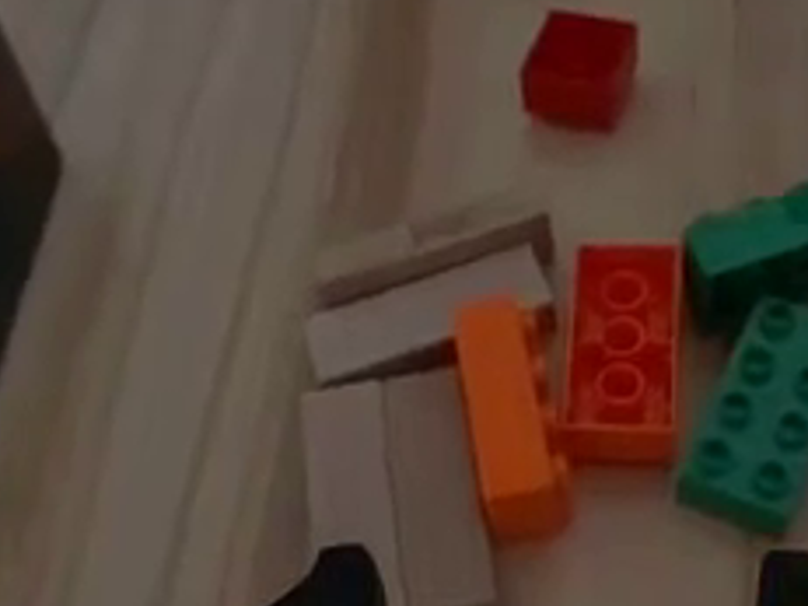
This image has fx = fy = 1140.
* **the small red cube brick at column 582, row 61 grip opening:** 3.5 cm
* **the small red cube brick at column 582, row 61 or the green brick at column 767, row 422 farther away:** the small red cube brick
* **line length the orange brick at column 494, row 334 to the small red cube brick at column 582, row 61:** 11.5 cm
* **camera range to the plain tan wooden block at column 449, row 565:** 30.9 cm
